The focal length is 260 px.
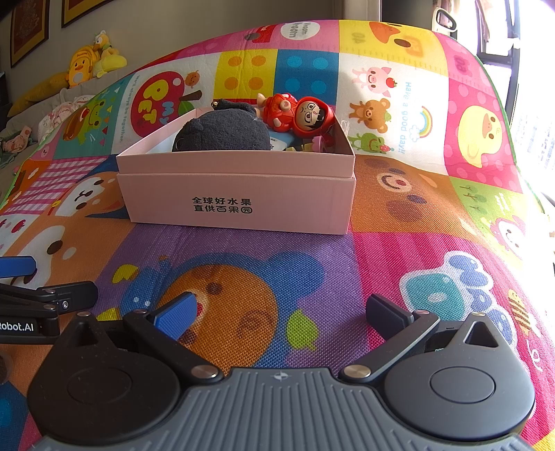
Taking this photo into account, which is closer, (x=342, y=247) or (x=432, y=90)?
(x=342, y=247)

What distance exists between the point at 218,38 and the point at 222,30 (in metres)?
0.84

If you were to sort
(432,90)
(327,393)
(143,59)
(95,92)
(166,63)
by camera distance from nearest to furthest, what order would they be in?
(327,393), (432,90), (166,63), (95,92), (143,59)

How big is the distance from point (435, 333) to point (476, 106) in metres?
0.49

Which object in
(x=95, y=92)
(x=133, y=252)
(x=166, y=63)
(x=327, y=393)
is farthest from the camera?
(x=95, y=92)

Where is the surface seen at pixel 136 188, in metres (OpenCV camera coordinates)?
(-0.126, -0.039, 0.198)

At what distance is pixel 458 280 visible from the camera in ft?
0.53

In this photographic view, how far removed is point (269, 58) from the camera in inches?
14.02

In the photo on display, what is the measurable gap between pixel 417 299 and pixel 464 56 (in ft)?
1.63

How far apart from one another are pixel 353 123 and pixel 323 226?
10.03 inches

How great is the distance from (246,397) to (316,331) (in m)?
0.10

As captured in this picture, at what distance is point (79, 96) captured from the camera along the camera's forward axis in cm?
92.9

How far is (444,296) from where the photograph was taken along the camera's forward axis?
5.96 inches

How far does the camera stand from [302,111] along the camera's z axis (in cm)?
27.1

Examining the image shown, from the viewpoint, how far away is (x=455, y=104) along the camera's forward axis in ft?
1.11

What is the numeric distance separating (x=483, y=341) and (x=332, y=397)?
6.1cm

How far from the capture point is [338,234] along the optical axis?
209 mm

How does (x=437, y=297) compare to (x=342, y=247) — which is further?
(x=342, y=247)

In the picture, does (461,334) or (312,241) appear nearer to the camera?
(461,334)

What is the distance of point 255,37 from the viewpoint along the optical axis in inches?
14.32

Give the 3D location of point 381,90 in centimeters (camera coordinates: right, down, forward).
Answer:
(16.3, -23.3, 35.0)

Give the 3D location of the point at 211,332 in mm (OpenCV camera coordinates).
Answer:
(-41, 57, 140)

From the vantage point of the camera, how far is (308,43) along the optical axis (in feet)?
1.14
